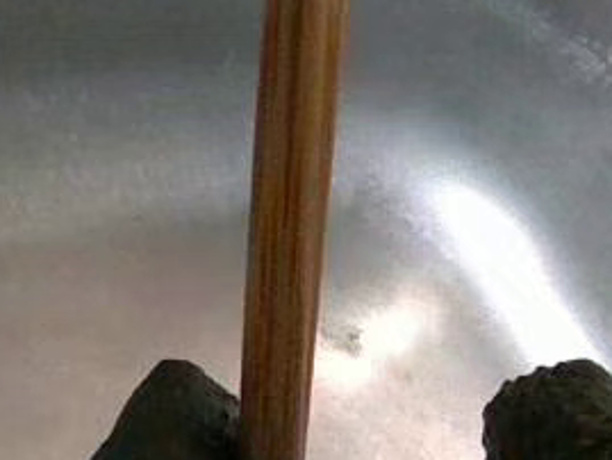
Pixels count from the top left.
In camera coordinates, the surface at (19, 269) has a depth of 10.2 inches.
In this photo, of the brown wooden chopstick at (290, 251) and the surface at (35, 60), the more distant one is the surface at (35, 60).
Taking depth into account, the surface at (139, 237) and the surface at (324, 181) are 8.3 inches apart.
